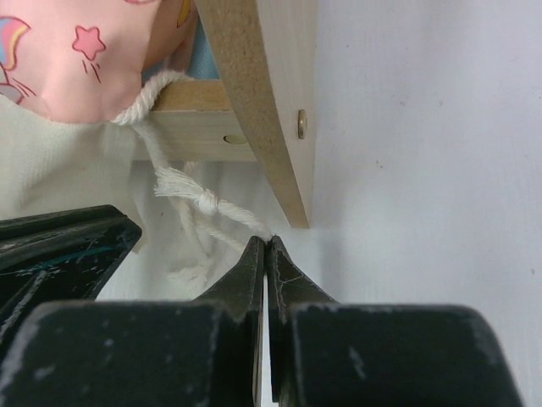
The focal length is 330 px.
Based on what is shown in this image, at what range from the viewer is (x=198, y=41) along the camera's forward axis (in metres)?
0.14

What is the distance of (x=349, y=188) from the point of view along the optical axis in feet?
0.72

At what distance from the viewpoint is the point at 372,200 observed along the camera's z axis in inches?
8.42

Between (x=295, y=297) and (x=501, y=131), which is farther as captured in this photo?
(x=501, y=131)

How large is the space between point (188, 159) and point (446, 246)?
6.24 inches

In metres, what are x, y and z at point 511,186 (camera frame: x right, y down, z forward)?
(0.149, -0.011, 0.202)

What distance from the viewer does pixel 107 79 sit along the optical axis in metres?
0.10

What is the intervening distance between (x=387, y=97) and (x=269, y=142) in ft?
0.55

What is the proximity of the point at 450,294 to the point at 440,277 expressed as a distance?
0.01 metres

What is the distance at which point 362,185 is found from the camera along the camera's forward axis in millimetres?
217

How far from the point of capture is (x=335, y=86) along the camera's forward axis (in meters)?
0.24

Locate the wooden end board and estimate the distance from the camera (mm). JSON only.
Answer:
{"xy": [262, 110], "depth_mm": 83}

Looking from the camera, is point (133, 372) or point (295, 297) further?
point (295, 297)

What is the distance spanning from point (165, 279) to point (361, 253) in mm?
130

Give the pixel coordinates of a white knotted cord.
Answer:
[199,199]

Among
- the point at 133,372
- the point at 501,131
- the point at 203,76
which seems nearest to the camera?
the point at 133,372

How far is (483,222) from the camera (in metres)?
0.20

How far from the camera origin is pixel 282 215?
22.0 cm

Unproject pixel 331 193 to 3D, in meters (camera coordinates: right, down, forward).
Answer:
(0.040, -0.007, 0.219)
